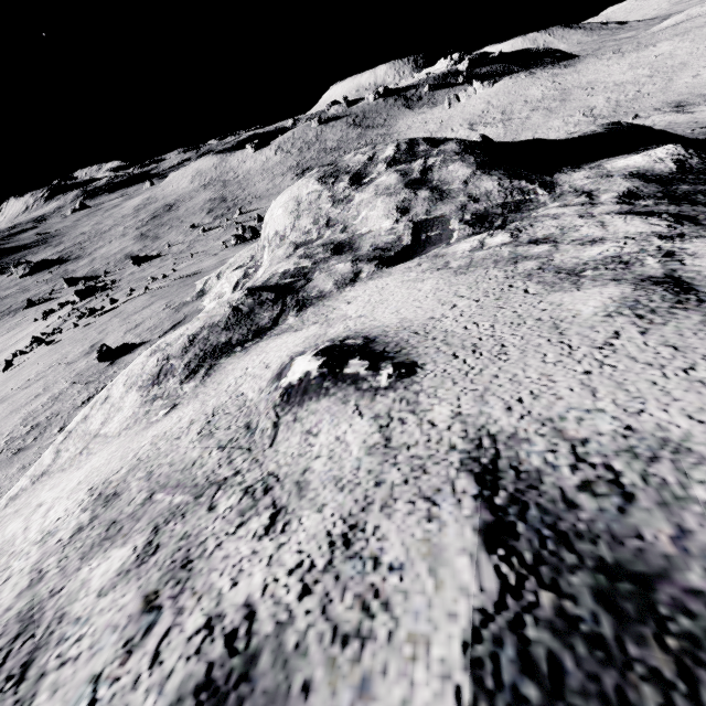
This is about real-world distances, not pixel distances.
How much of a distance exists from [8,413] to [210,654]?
7546mm

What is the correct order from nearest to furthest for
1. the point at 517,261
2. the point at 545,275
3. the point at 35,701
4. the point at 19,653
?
the point at 35,701 → the point at 19,653 → the point at 545,275 → the point at 517,261

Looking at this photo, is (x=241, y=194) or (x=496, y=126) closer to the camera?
(x=496, y=126)

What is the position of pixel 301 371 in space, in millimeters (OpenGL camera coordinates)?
(-303, -108, -2086)

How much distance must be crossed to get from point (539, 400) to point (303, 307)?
9.07 feet

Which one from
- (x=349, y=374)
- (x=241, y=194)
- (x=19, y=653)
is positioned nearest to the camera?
(x=19, y=653)

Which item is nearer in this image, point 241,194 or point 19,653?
point 19,653

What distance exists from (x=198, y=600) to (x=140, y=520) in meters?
0.68

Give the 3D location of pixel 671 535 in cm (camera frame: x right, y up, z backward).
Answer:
(83, -47, -92)

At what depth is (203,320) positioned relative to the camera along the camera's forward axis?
13.5ft

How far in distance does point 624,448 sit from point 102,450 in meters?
3.42

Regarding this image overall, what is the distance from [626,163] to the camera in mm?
4035

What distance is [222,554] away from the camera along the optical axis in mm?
1248

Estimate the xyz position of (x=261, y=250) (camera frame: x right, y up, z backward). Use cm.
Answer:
(-188, 210, -727)

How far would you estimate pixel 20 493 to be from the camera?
10.7ft

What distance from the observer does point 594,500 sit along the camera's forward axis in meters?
1.04

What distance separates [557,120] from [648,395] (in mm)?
56945

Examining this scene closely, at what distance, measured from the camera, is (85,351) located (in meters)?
8.18

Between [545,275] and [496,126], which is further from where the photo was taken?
[496,126]

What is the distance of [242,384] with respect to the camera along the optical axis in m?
2.53

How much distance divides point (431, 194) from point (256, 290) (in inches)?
108

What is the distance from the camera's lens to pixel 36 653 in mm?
1154

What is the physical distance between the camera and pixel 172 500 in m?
1.65
